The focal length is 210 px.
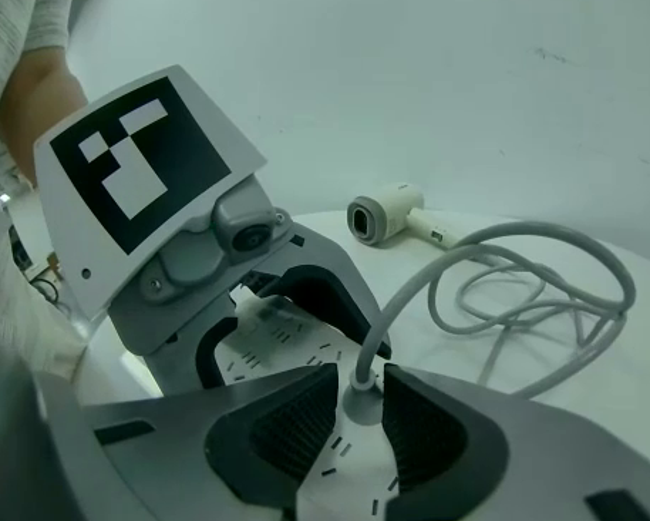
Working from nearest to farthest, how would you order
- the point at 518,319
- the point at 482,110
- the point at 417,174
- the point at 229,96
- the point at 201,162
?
the point at 201,162, the point at 518,319, the point at 482,110, the point at 417,174, the point at 229,96

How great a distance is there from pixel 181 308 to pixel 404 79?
0.435m

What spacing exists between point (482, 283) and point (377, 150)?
31.2 centimetres

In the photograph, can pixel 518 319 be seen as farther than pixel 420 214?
No

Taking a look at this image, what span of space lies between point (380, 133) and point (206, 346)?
41.7 centimetres

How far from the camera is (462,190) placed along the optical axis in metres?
0.349

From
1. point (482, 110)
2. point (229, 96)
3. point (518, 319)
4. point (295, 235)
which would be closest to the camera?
point (295, 235)

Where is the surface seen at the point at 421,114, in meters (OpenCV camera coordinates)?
(0.163, -0.261, 0.309)

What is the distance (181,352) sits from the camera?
0.091m

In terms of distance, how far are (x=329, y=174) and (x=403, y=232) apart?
0.747 feet

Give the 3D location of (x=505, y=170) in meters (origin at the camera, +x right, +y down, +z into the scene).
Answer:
(0.326, -0.168, 0.290)

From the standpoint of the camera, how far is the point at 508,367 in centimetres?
13.1

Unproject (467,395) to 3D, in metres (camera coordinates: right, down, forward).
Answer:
(0.049, 0.050, 0.060)

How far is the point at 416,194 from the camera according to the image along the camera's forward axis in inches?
12.53

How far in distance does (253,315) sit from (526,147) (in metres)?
0.488

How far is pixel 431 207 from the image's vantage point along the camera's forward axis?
0.398 m

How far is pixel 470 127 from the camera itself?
0.283 metres

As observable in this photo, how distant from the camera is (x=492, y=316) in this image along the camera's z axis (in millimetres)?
171

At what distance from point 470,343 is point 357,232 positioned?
0.218 meters

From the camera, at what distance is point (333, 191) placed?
47.5cm

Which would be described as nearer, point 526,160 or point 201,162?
point 201,162

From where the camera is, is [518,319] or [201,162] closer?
[201,162]

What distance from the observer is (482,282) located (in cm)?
21.3
